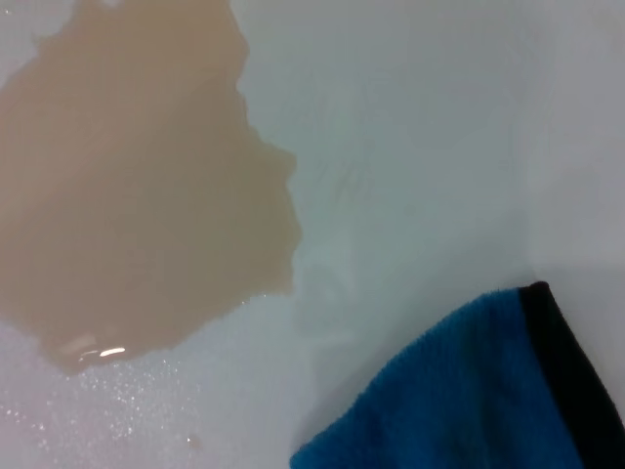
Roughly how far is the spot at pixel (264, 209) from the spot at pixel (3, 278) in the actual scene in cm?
11.1cm
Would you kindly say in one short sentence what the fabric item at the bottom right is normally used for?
It looks like a cloth, which is normally used for wiping or drying surfaces.
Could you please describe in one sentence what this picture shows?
The picture shows a puddle of brownish liquid on a pale, smooth surface, with water droplets near it and a blue, fuzzy cloth with a black edge at the bottom right.
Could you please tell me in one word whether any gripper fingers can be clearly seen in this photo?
No
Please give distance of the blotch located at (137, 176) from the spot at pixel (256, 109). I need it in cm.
5.8cm
